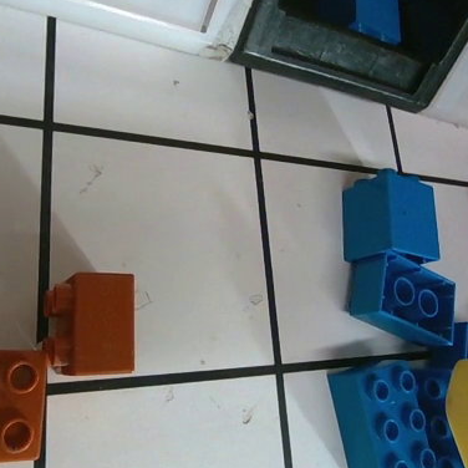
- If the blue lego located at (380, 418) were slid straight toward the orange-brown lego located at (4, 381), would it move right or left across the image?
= left
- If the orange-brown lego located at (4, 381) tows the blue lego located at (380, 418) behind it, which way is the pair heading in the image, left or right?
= left
